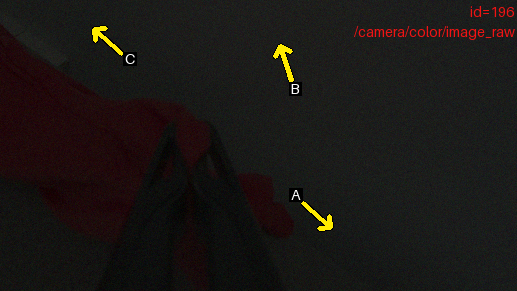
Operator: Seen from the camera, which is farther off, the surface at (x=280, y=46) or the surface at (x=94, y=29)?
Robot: the surface at (x=94, y=29)
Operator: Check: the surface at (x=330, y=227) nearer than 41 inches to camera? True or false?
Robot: true
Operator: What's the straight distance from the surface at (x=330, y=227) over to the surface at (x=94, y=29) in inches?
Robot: 14.9 inches
